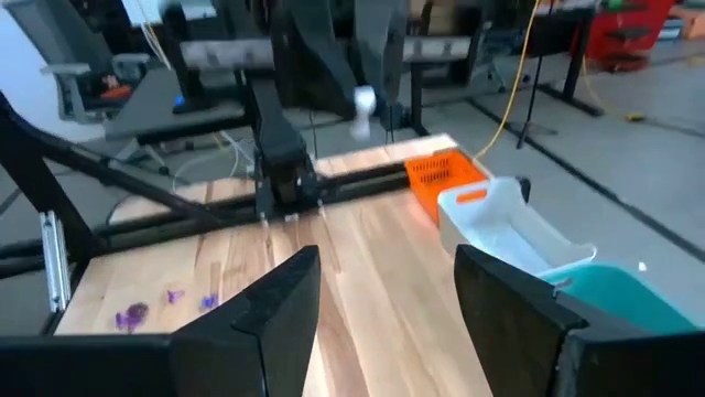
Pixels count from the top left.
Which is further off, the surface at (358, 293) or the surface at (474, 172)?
the surface at (474, 172)

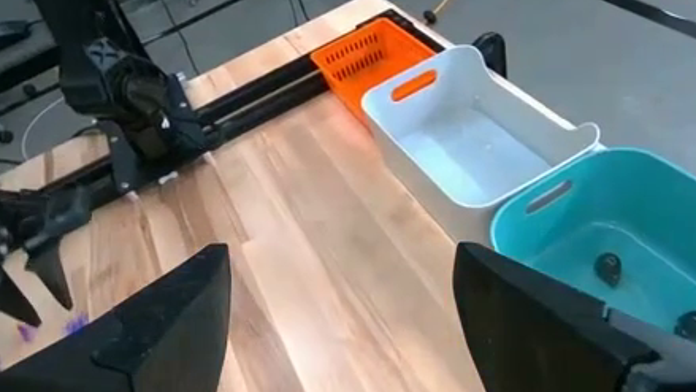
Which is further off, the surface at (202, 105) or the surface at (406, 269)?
the surface at (202, 105)

